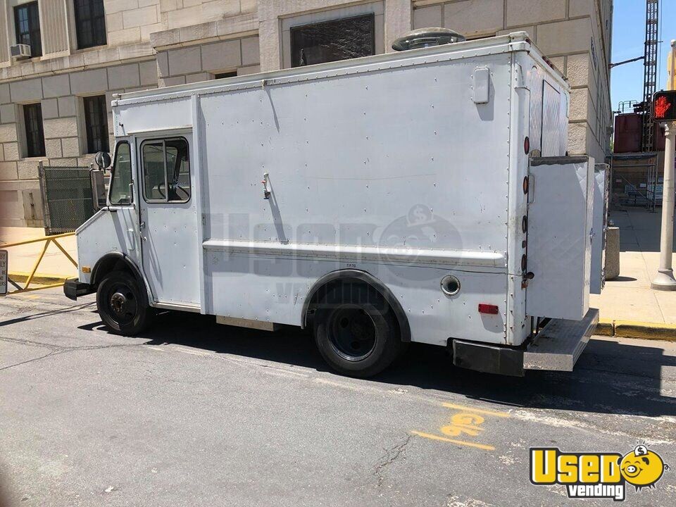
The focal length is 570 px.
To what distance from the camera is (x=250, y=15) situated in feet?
48.8

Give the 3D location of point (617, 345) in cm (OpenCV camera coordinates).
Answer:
(337, 111, 682)

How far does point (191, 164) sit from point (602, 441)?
193 inches

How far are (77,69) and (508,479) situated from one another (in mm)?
20586

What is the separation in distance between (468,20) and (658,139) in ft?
15.2

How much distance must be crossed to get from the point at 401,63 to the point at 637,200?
118 ft

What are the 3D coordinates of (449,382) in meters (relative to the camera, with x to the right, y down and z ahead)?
(1.10, 1.27, 5.57)

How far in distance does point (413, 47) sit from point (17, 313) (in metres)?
7.49

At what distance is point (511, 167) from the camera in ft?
15.3

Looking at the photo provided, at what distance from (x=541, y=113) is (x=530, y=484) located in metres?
3.17

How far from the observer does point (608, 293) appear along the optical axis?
901cm

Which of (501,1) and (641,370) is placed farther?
(501,1)

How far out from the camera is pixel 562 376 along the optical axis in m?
5.73

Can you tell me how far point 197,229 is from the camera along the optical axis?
648cm

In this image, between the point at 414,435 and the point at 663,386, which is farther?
the point at 663,386

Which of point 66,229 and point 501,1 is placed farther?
point 66,229

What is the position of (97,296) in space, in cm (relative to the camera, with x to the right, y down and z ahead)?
(-323, 57, 761)

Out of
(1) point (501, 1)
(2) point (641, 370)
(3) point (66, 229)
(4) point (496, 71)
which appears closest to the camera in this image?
(4) point (496, 71)

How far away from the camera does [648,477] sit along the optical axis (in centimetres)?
377

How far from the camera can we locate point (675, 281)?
9219 mm

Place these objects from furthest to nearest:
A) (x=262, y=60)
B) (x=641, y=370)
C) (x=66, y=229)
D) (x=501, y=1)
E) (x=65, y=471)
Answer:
(x=66, y=229) > (x=262, y=60) > (x=501, y=1) > (x=641, y=370) > (x=65, y=471)

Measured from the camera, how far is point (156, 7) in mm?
17656

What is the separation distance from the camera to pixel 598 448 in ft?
13.7
